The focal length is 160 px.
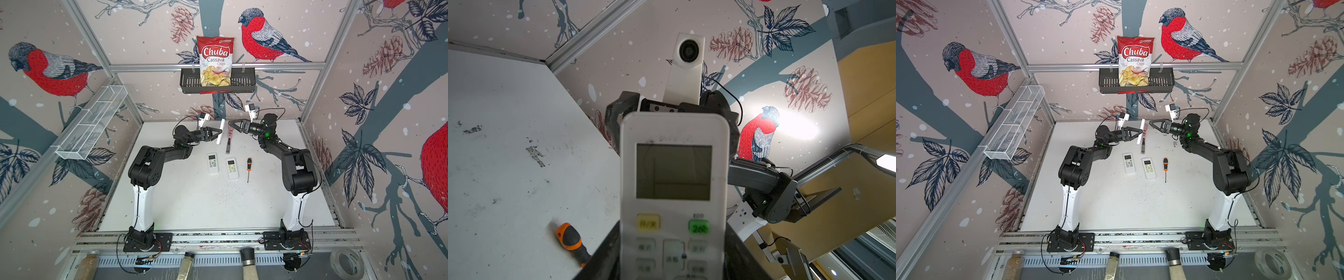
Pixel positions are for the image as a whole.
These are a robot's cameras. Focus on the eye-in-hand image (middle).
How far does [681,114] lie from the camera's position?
0.076 meters

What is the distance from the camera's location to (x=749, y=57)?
0.619m

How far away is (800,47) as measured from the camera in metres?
0.614

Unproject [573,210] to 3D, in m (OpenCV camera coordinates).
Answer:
(-0.200, 0.141, 0.325)

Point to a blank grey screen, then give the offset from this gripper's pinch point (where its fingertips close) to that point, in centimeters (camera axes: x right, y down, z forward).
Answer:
[673,169], offset (0.2, -3.6, -1.6)

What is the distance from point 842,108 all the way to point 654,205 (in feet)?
3.305

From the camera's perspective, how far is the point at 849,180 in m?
0.861

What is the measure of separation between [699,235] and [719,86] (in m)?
0.640

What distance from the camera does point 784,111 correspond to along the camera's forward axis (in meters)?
0.690

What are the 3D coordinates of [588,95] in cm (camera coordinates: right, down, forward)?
(-33.0, -15.4, 63.0)

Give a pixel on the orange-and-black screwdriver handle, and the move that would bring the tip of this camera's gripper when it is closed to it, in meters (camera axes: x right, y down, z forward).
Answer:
(570, 239), offset (-0.168, 0.111, 0.169)

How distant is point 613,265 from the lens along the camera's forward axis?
71 mm

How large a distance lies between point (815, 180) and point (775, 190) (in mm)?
712

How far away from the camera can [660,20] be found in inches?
22.56

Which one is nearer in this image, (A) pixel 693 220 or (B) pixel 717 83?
(A) pixel 693 220

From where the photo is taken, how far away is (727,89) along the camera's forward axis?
64.8cm

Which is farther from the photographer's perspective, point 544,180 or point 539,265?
point 544,180

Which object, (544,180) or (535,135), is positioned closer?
(544,180)
